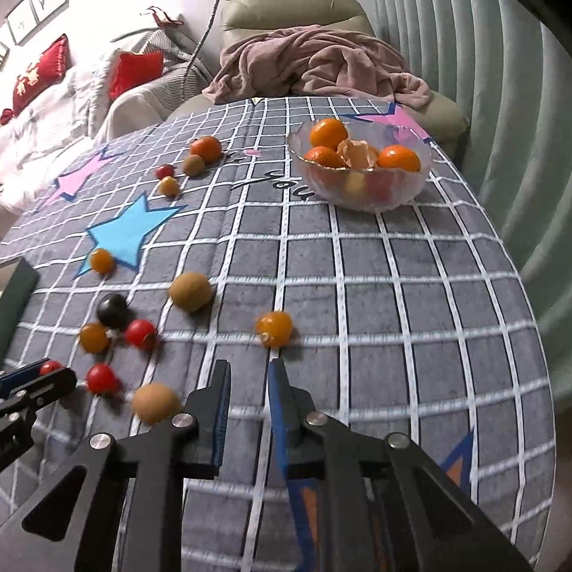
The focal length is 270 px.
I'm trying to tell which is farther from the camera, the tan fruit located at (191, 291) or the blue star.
Between the tan fruit located at (191, 291) and the blue star, the object deeper in the scene is the blue star.
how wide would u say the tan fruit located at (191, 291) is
The real-world width of the tan fruit located at (191, 291) is close to 2.6 centimetres.
